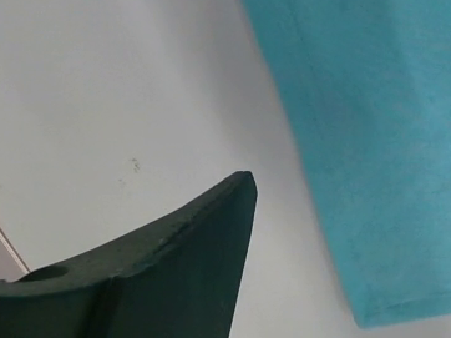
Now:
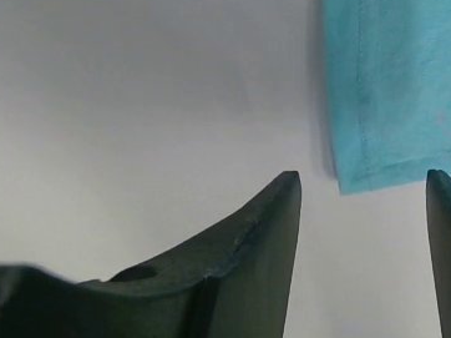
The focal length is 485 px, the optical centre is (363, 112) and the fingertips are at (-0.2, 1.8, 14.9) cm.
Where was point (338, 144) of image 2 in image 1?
[348, 287]
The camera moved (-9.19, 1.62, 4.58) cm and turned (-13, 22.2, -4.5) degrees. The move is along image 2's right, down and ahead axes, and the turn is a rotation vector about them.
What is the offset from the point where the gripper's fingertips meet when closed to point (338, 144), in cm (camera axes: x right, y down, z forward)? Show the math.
In image 1: (348, 287)
Lens distortion: small
Without the rotation = (348, 287) rotated by (13, -22.2, 4.5) degrees = (143, 170)
Shift in x = 143 - 338 = -195 px
Pixels from centre = 143 - 363 = -220 px
Depth = (focal length × move right - pixels from centre × move ahead) / shift = (485 × (-9.19) - (-220) × 4.58) / (-195) = (-4457.15 - (-1007.6)) / (-195) = -3449.55 / (-195) = 17.7 cm
Right of the camera = (x - centre x) × depth / focal length = (338 - 363) × 17.7 / 485 = -0.9 cm
Down from the camera = (y - centre y) × depth / focal length = (144 - 112) × 17.7 / 485 = 1.2 cm
Offset = (right, down, depth) - fingertips = (-0.9, 1.2, 17.7) - (-0.2, 1.8, 14.9) = (-0.7, -0.6, 2.8) cm
Between the fingers? no
